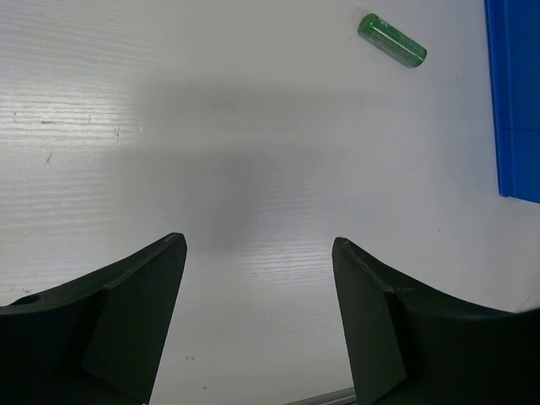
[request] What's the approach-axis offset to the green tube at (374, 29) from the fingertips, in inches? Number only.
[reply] 8.5
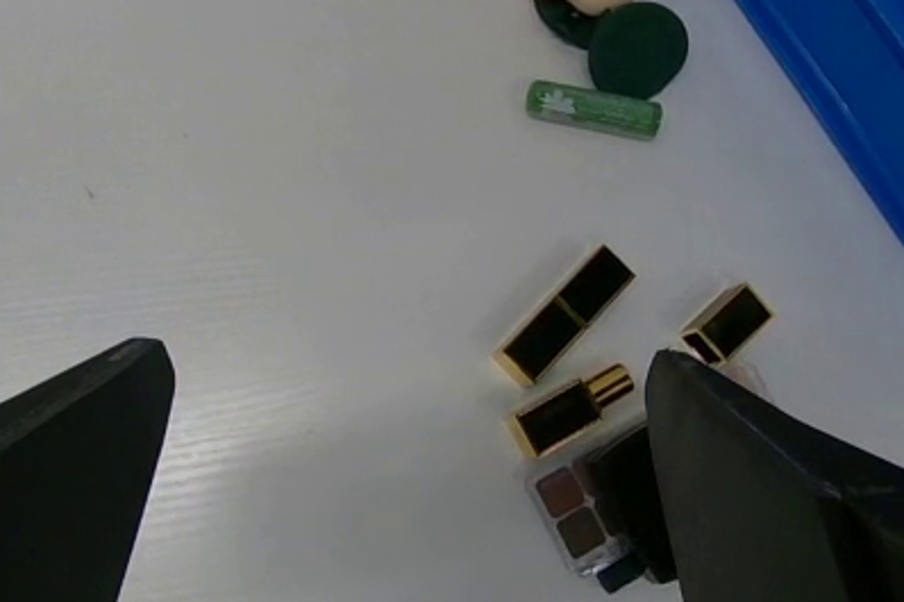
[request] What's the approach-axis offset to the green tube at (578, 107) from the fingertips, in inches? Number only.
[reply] 10.5
